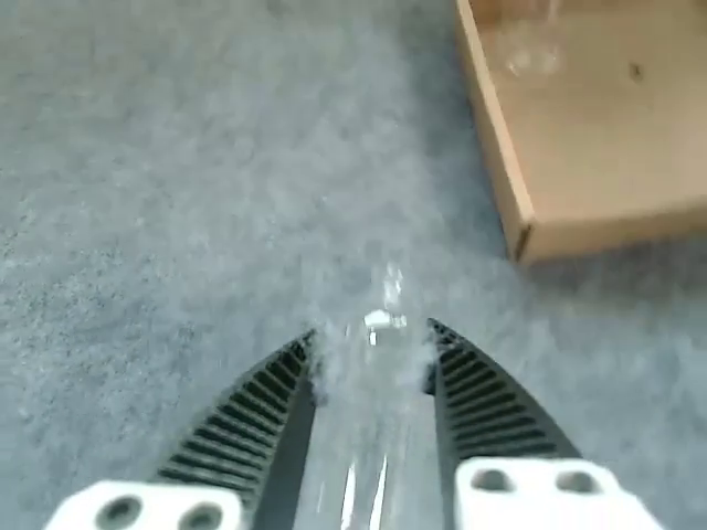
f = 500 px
please estimate depth for pixel (x=498, y=200)
Use a full sentence.
=> Relative to the camera, pixel (x=498, y=200) sits at a depth of 228 millimeters.
200 millimeters — is pixel (x=470, y=432) closer than that to the camera? Reply YES or NO.
=> YES.
How far away does pixel (x=607, y=262) sit from the point where this was shot? Use a full sentence.
=> From the look of it, pixel (x=607, y=262) is 216 millimeters from the camera.
